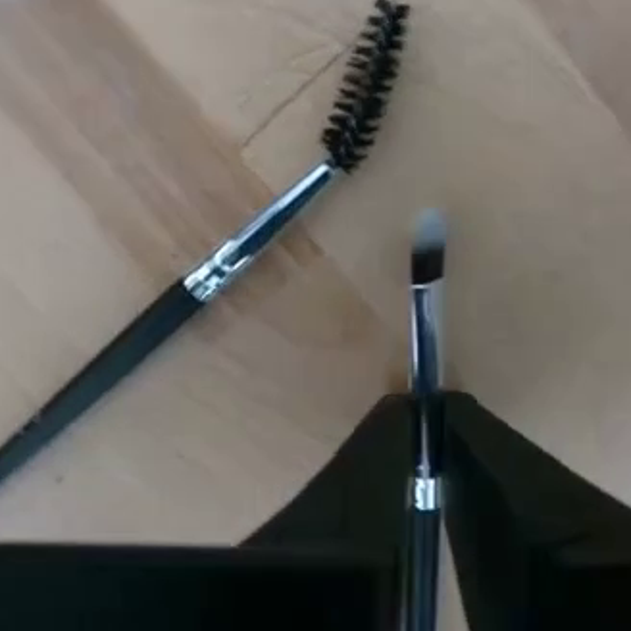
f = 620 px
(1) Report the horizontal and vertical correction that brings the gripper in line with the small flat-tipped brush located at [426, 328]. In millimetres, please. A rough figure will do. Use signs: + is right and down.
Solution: (0, -19)
